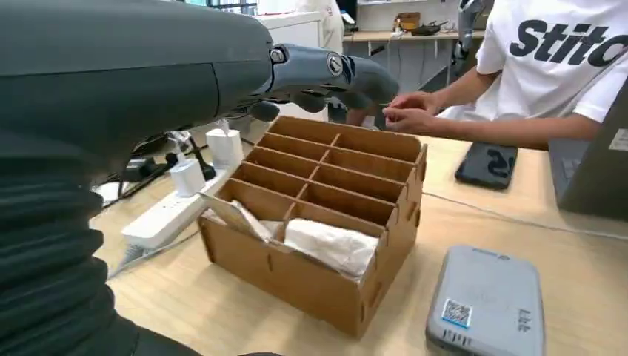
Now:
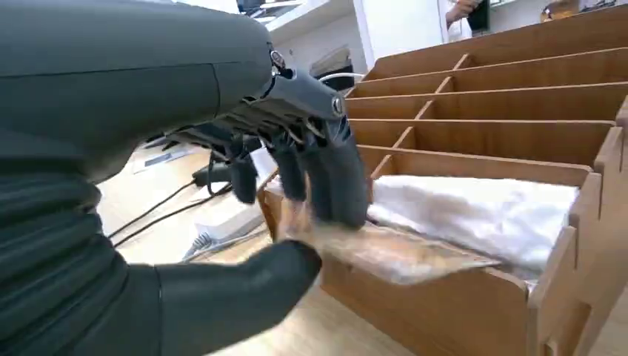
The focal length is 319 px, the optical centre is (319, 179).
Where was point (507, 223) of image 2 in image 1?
[352, 254]
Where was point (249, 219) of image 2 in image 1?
[174, 229]
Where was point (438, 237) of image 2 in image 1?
[322, 260]
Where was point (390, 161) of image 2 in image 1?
[294, 207]
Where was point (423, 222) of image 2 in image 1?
[315, 251]
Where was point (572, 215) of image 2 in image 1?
[376, 251]
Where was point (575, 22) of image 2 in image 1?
[391, 137]
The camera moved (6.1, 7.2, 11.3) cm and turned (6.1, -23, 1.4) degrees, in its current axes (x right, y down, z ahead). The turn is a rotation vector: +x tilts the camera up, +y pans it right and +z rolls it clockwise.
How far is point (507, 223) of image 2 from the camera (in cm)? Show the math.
In image 1: (352, 254)
Lens distortion: small
Corrected for the turn = (352, 254) rotated by (-6.1, 23, -1.4) degrees = (502, 302)
Parallax in y = 302 − 223 = 79 px
Pixels from centre = 302 − 179 = 123 px
Depth = (focal length × move down − pixels from centre × move ahead) ÷ parallax = (319 × 7.2 − 123 × 11.3) ÷ 79 = (2296.8 − 1389.9) ÷ 79 = 906.9 ÷ 79 = 11.5 cm
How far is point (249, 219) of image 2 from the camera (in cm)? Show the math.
In image 1: (174, 229)
Lens distortion: small
Corrected for the turn = (174, 229) rotated by (-6.1, 23, -1.4) degrees = (311, 261)
Parallax in x = 311 − 249 = 62 px
Pixels from centre = 311 − 319 = -8 px
Depth = (focal length × move right − pixels from centre × move ahead) ÷ parallax = (319 × 6.1 − (-8) × 11.3) ÷ 62 = (1945.9 − (-90.4)) ÷ 62 = 2036.3 ÷ 62 = 32.8 cm
